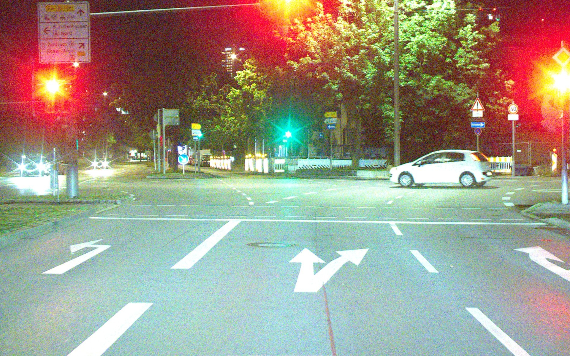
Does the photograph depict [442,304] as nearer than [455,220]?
Yes

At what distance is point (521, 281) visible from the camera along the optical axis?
12539 mm

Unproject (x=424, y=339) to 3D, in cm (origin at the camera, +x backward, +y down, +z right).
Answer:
(-853, 137, 118)

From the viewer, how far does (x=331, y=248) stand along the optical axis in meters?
16.6

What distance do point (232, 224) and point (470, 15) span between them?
4694 cm

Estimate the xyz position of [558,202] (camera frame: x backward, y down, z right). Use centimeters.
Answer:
(-3008, 84, 816)

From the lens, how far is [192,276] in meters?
12.7

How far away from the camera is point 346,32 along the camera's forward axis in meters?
56.2

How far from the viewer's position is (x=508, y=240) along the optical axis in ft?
59.4

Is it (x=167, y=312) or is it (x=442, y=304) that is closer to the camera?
(x=167, y=312)

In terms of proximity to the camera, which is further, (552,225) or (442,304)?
(552,225)

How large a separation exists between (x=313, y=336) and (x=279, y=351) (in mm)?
747

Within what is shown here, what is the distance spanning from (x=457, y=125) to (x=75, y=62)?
123 ft

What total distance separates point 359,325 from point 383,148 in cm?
5927

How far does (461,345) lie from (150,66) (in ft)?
229

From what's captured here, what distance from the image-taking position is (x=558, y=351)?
8065mm

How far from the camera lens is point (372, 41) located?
57258mm

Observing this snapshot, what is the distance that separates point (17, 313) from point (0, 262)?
4231 millimetres

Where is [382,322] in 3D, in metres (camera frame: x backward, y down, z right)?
(-9.40, 1.36, 0.92)

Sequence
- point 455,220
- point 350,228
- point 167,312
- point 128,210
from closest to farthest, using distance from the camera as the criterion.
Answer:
point 167,312, point 350,228, point 455,220, point 128,210

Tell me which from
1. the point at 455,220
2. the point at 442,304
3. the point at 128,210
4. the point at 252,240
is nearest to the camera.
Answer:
the point at 442,304

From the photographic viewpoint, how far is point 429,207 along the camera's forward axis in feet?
93.1

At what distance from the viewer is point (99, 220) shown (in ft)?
74.5
